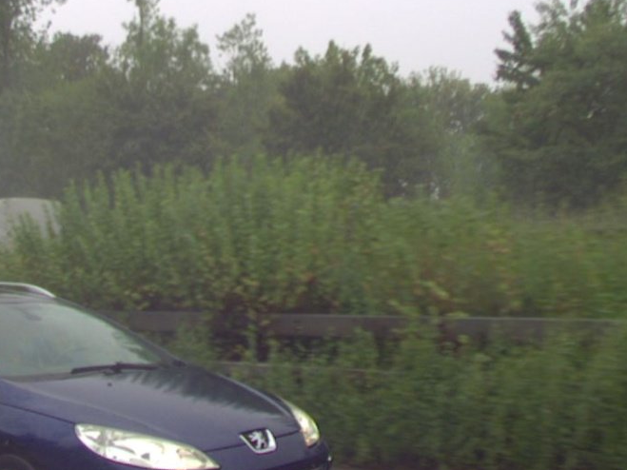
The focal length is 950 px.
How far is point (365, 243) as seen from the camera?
7865 millimetres

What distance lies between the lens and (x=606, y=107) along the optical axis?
28100 mm

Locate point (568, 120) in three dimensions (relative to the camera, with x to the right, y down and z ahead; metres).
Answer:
(7.31, -3.24, 29.33)

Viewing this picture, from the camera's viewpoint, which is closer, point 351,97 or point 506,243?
point 506,243

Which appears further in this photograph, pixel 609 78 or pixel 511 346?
pixel 609 78

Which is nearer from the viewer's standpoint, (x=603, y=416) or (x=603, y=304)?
(x=603, y=416)

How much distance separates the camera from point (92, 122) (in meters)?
40.9

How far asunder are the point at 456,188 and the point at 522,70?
23700mm

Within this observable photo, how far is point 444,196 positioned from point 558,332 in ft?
5.13

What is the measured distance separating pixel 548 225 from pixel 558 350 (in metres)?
1.23

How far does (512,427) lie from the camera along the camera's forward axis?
659cm

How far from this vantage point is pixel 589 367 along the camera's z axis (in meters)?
6.55

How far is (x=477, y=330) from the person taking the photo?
23.8 ft

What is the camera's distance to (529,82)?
99.0 feet

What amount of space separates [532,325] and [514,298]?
63 centimetres

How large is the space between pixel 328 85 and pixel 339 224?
26.4m

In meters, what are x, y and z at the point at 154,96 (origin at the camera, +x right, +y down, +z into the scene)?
(-7.09, -5.96, 41.60)

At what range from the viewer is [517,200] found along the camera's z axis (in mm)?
8219

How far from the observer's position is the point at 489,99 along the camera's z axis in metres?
37.7

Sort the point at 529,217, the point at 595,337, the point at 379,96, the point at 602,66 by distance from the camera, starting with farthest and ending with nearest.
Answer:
the point at 379,96, the point at 602,66, the point at 529,217, the point at 595,337

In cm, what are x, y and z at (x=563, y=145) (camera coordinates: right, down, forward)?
(682, -241, 2788)

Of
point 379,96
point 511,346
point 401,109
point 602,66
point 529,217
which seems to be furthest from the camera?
point 401,109

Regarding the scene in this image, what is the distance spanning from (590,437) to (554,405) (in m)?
0.31
